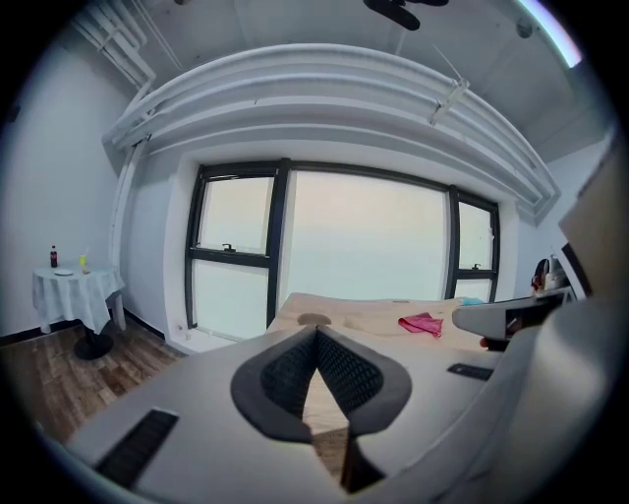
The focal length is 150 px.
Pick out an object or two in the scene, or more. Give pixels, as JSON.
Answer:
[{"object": "white cover", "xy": [74, 290]}]

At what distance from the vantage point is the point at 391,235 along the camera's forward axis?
1.173 metres

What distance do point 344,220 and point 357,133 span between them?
2.173ft

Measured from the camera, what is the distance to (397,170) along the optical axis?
1.107 metres

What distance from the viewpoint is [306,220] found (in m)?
1.209

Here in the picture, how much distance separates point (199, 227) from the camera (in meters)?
1.215

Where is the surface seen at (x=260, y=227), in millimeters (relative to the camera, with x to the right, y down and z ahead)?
(-442, -175, 1217)

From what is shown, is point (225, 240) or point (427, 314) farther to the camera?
point (225, 240)

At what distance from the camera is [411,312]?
2.016ft

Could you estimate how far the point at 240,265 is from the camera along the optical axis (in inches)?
46.54

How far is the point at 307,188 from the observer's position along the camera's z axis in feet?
3.982

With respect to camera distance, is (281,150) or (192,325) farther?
(192,325)

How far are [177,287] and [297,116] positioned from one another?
67.87 inches

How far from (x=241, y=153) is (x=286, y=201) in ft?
1.861

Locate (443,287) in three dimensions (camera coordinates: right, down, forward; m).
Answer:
(1.252, 0.378, 1.123)

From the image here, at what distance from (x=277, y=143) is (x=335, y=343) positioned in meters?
1.191

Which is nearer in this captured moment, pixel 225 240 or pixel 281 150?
pixel 281 150

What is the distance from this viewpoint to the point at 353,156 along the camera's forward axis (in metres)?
1.009
